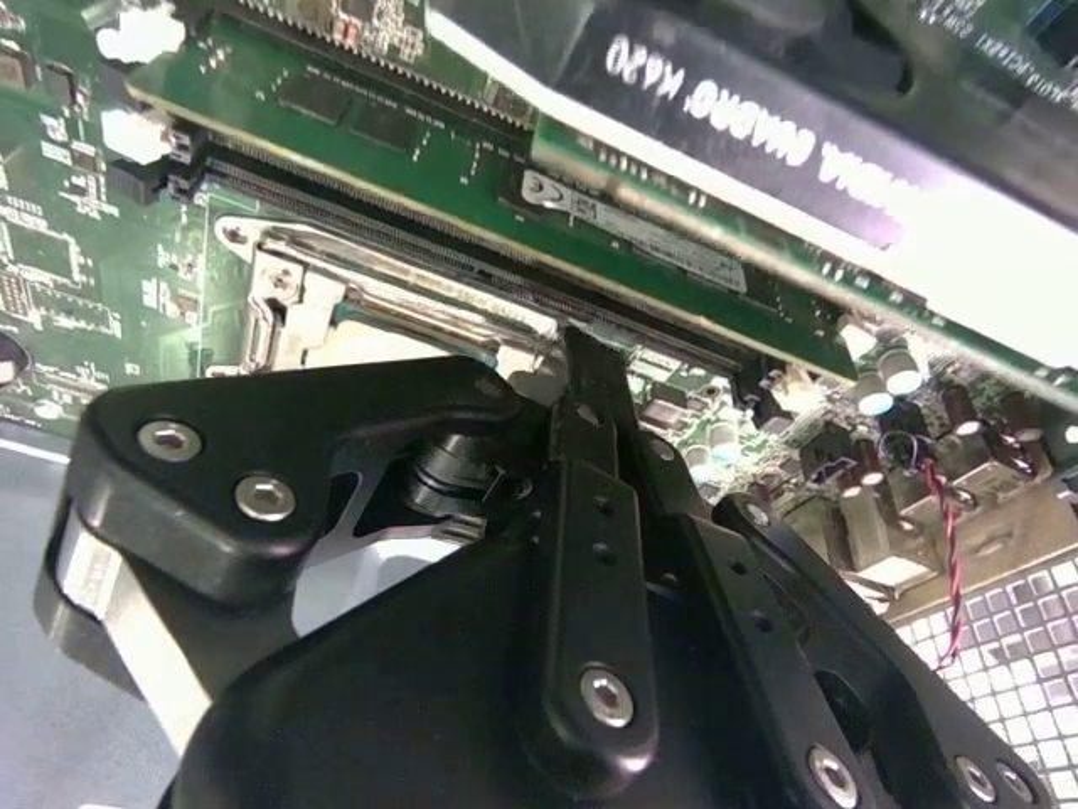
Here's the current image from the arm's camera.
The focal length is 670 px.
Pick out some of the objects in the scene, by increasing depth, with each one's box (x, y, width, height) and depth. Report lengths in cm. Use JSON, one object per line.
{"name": "green RAM module", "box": [532, 116, 546, 294], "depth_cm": 5.7}
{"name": "green RAM module", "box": [128, 17, 726, 362], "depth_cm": 11.0}
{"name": "silver cylindrical capacitor", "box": [878, 346, 45, 50], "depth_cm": 16.4}
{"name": "silver cylindrical capacitor", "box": [854, 371, 40, 47], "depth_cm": 16.9}
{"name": "silver cylindrical capacitor", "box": [942, 384, 40, 53], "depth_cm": 17.0}
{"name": "silver cylindrical capacitor", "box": [1001, 391, 42, 52], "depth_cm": 17.0}
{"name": "green motherboard", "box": [0, 0, 258, 435], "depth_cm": 17.3}
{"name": "silver cylindrical capacitor", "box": [852, 438, 32, 49], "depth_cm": 18.9}
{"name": "silver cylindrical capacitor", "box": [707, 418, 34, 47], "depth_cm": 19.0}
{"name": "silver cylindrical capacitor", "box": [837, 469, 25, 30], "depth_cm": 19.3}
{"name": "silver cylindrical capacitor", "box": [684, 445, 30, 39], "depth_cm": 20.0}

